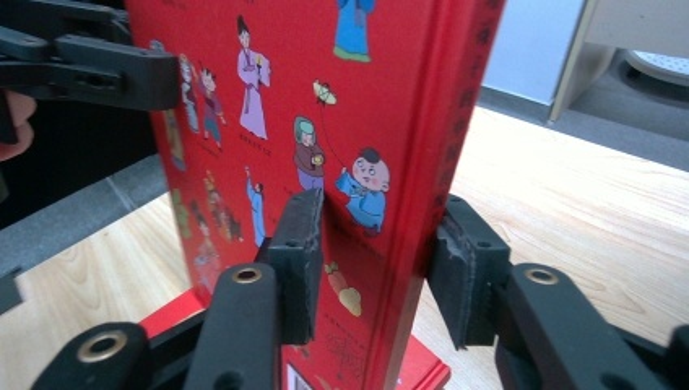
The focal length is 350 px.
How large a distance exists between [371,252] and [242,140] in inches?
2.42

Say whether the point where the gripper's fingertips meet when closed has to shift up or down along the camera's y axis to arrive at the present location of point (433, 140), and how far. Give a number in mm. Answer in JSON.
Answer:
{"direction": "up", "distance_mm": 17}

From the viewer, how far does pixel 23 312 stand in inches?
11.84

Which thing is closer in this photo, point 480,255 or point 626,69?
point 480,255

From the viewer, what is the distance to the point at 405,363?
21.3 cm

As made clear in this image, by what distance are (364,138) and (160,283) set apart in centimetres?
30.2

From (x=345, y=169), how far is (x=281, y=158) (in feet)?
0.085

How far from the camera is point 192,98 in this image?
15.1 cm

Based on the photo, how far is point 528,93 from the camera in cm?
143.2

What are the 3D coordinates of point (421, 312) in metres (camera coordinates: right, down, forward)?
(0.059, 0.089, 0.266)

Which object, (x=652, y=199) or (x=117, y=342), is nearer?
(x=117, y=342)

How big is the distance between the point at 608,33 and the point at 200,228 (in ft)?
4.799

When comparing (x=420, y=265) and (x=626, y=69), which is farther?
(x=626, y=69)

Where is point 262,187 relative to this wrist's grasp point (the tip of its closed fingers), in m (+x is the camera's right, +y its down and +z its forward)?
(-0.037, -0.009, 0.009)

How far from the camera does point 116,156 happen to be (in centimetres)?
131.3

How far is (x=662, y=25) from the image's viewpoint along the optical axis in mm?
1057

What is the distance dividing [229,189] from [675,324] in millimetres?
304

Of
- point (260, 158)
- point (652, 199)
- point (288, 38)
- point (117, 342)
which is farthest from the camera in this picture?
point (652, 199)

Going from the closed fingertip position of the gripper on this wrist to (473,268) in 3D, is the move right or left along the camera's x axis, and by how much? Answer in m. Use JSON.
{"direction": "right", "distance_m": 0.017}

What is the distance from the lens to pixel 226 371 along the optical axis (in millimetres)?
46

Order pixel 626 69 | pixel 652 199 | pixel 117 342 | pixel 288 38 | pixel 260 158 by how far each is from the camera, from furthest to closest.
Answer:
pixel 626 69
pixel 652 199
pixel 260 158
pixel 288 38
pixel 117 342

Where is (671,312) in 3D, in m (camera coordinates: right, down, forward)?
(0.230, 0.083, 0.246)

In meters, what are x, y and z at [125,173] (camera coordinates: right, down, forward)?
(-0.941, -0.095, 1.519)

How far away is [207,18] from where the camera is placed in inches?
4.20

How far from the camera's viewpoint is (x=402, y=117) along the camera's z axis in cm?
6.6

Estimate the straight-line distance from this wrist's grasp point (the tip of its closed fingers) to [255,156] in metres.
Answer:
0.042
